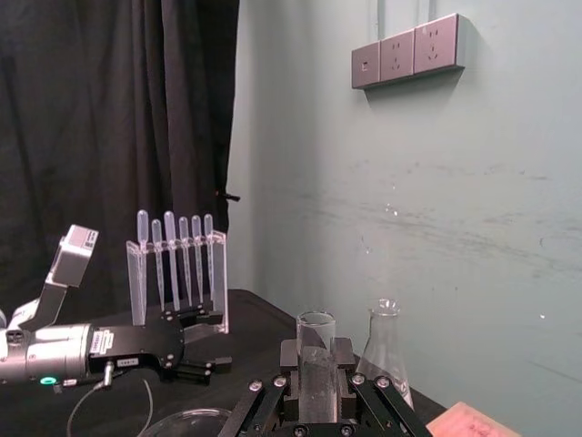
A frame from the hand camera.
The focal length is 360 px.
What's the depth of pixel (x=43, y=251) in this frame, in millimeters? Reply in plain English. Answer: Relative to the camera, pixel (x=43, y=251) sits at a depth of 1102mm.
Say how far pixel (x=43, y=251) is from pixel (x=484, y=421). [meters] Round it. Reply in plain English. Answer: The vector from pixel (x=43, y=251) to pixel (x=484, y=421) has a length of 1.23m.
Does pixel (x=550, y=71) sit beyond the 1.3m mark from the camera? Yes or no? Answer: no
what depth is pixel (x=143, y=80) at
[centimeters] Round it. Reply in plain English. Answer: Measured from the camera, pixel (x=143, y=80) is 101cm away.
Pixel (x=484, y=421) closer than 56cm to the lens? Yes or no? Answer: yes
